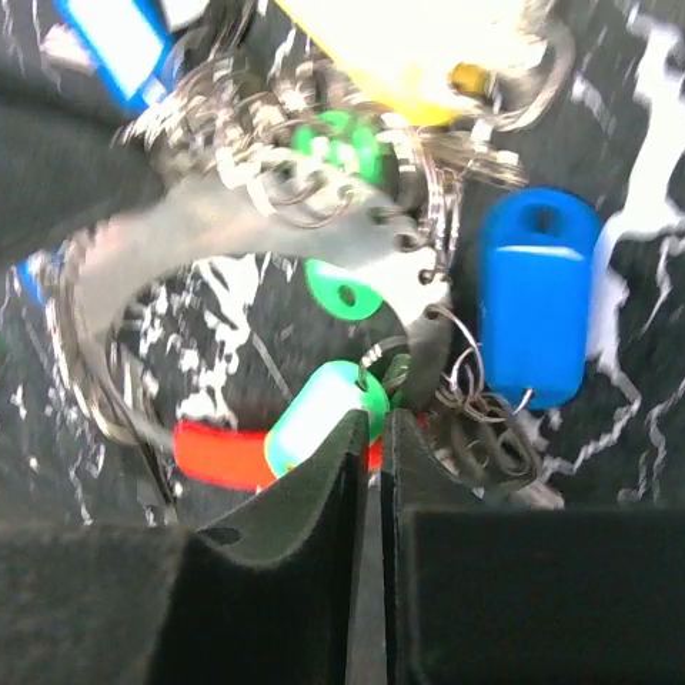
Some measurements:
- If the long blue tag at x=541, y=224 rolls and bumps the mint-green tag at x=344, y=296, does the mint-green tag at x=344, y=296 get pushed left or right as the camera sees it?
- Left
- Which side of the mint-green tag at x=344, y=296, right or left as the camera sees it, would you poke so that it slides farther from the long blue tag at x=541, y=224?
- Right
